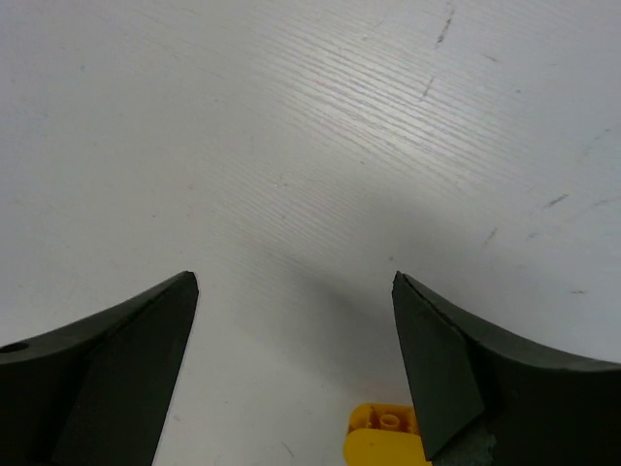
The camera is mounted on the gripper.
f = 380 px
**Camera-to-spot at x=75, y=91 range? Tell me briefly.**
The camera depth at the spot at x=75, y=91 is 30.1 centimeters.

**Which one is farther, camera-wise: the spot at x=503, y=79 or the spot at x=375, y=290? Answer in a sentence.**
Comparing the spot at x=375, y=290 and the spot at x=503, y=79, the more distant object is the spot at x=375, y=290.

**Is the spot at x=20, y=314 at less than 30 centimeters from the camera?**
No

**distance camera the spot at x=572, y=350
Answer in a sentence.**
The range from the camera to the spot at x=572, y=350 is 24.6 centimeters.

